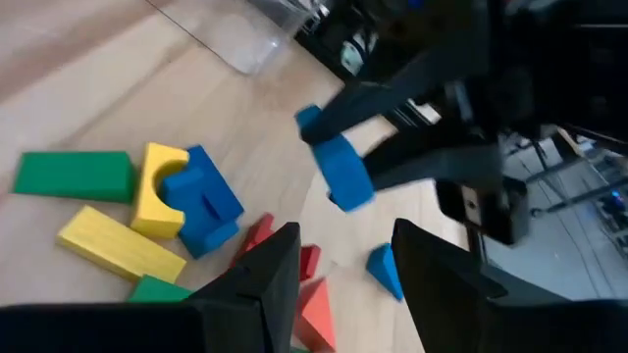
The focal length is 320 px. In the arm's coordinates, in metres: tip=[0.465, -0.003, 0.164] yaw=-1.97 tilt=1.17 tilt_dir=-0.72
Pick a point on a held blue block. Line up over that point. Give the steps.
Held blue block: pixel (338, 172)
Going straight down, the gripper lands at: (185, 333)
Offset right in the picture ≈ -0.003 m
Offset up in the picture ≈ 0.027 m
Picture right, in the arm's axes = (cos(yaw), sin(yaw)) = (cos(-1.97), sin(-1.97)) = (-0.389, -0.921)
Picture up, in the arm's axes = (-sin(yaw), cos(yaw)) = (0.921, -0.389)
Move = offset right · picture right + offset up · picture up = -0.003 · (-0.389, -0.921) + 0.027 · (0.921, -0.389) = (0.026, -0.008) m
Goal = tip + move = (0.465, -0.003) + (0.026, -0.008) = (0.491, -0.011) m
Length of the move = √(0.026² + (-0.008)²) = 0.027 m
Lined up to begin with (within 0.02 m)? 0.027 ≥ 0.02, so no
